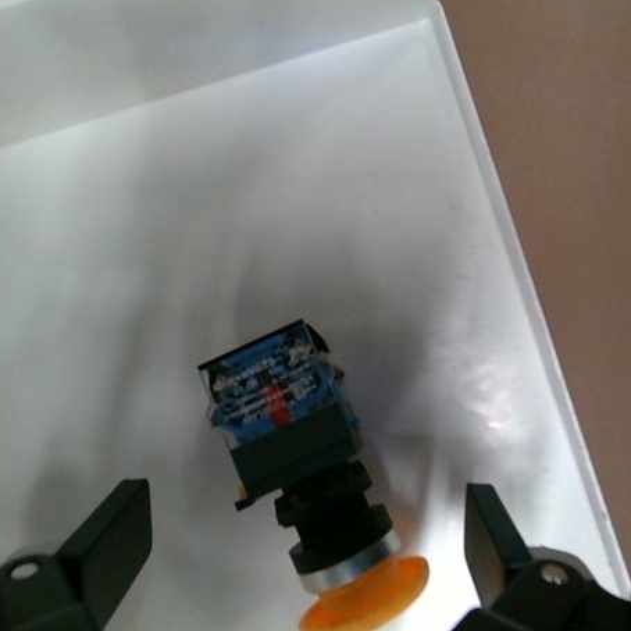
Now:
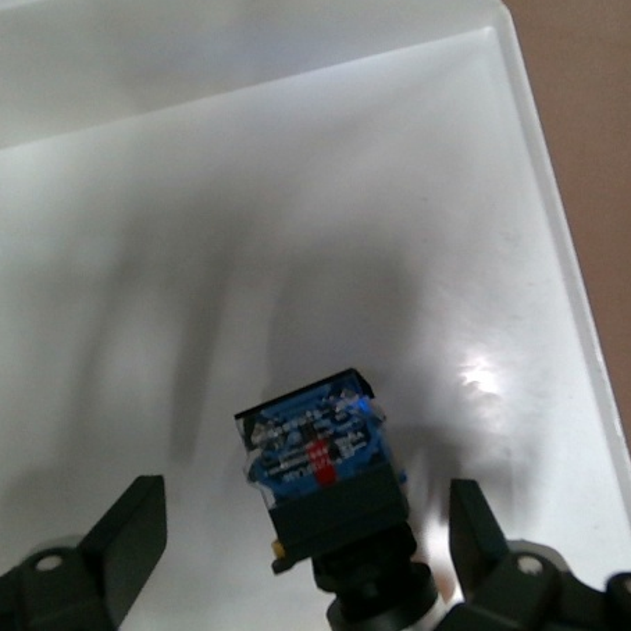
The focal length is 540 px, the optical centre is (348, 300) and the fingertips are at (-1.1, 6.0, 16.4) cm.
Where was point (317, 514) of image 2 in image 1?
[273, 452]
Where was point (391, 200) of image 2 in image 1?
[344, 177]
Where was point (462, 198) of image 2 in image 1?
[407, 171]
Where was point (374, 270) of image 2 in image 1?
[331, 241]
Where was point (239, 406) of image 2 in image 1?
[203, 360]
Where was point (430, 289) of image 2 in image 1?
[381, 257]
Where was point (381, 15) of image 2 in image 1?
[325, 11]
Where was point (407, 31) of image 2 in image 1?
[352, 25]
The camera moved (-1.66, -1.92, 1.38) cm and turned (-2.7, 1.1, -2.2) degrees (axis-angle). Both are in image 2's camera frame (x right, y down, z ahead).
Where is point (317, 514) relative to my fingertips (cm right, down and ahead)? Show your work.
In image 1: (273, 452)
Lens distortion: small
With the camera's turn undone = (273, 452) rotated by (2.7, -1.1, 2.2) degrees = (258, 422)
Disparity in y = 422 - 514 = -92 px
Pixels from centre = 422 - 300 = 122 px
Depth = (focal length * move down - pixels from centre * move ahead) / disparity = (540 * (-1.92) - 122 * 1.38) / (-92) = (-1036.8 - 168.36) / (-92) = -1205.16 / (-92) = 13.1 cm
Right of the camera = (x - centre x) * depth / focal length = (317 - 348) * 13.1 / 540 = -0.8 cm
Down from the camera = (y - centre y) * depth / focal length = (514 - 300) * 13.1 / 540 = 5.2 cm
From the fingertips = (right, down, depth) - fingertips = (-0.8, 5.2, 13.1) - (-1.1, 6.0, 16.4) = (0.3, -0.8, -3.3) cm
Would closing now pinch that exact spot? maybe
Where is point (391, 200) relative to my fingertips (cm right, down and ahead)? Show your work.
In image 1: (344, 177)
Lens distortion: small
With the camera's turn undone = (344, 177) rotated by (2.7, -1.1, 2.2) degrees = (339, 150)
Disparity in x = 339 - 391 = -52 px
Pixels from centre = 339 - 348 = -9 px
Depth = (focal length * move right - pixels from centre * move ahead) / disparity = (540 * (-1.66) - (-9) * 1.38) / (-52) = (-896.4 - (-12.42)) / (-52) = -883.98 / (-52) = 17.0 cm
Right of the camera = (x - centre x) * depth / focal length = (391 - 348) * 17.0 / 540 = 1.4 cm
Down from the camera = (y - centre y) * depth / focal length = (200 - 300) * 17.0 / 540 = -3.1 cm
From the fingertips = (right, down, depth) - fingertips = (1.4, -3.1, 17.0) - (-1.1, 6.0, 16.4) = (2.5, -9.1, 0.6) cm
Would closing now pinch that exact spot? no
